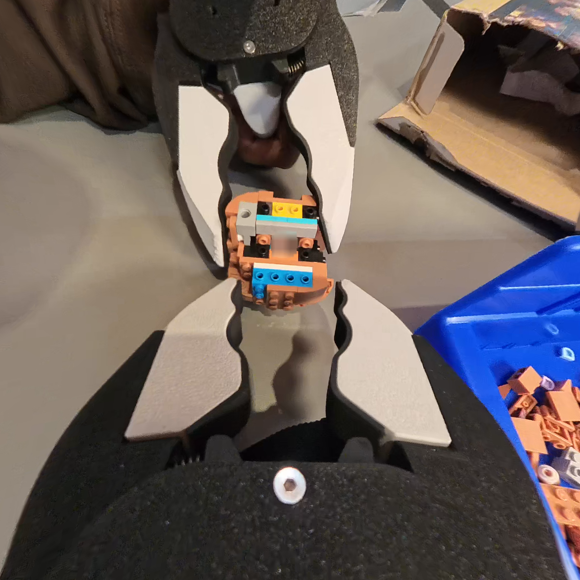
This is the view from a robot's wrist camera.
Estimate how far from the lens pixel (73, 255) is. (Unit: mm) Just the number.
177
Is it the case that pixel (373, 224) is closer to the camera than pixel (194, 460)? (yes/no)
no
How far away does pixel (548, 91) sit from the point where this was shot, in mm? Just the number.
337
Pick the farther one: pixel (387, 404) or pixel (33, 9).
pixel (33, 9)
